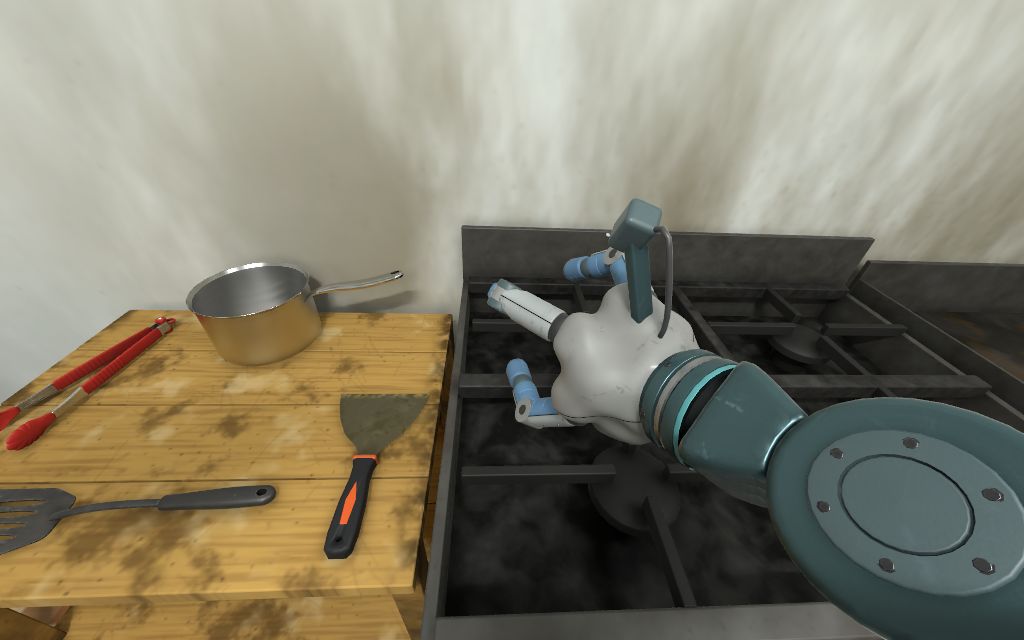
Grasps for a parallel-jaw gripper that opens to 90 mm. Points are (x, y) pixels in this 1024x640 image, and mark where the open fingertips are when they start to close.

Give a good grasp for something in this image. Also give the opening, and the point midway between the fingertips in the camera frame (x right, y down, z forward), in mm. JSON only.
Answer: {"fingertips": [[333, 504], [376, 503]], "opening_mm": 52, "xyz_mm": [-192, 225, 446]}

